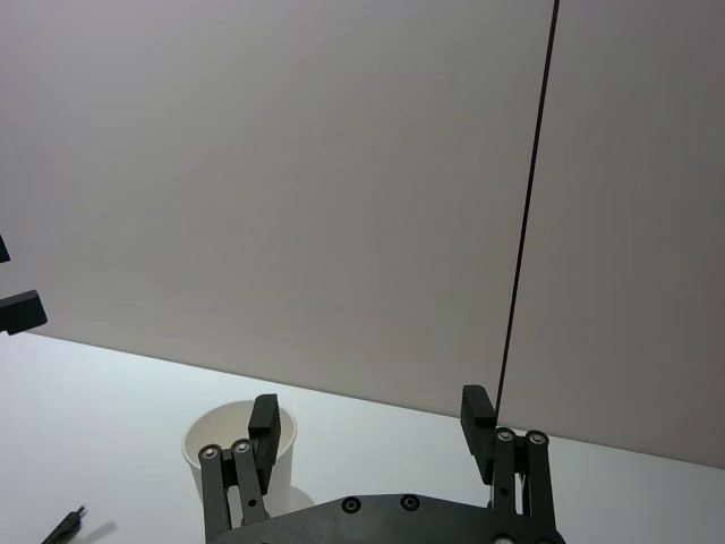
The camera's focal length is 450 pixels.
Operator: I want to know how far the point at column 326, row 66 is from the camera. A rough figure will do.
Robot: 19 in.
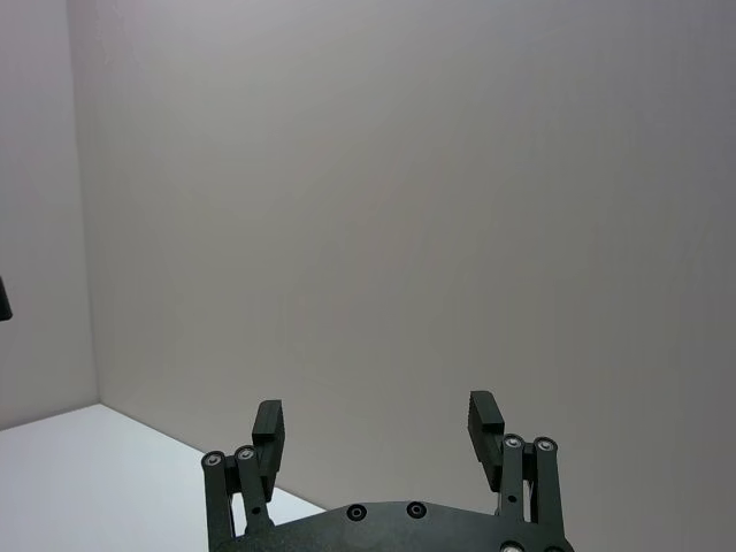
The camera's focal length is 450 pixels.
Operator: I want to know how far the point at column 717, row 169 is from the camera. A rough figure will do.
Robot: 12 in.
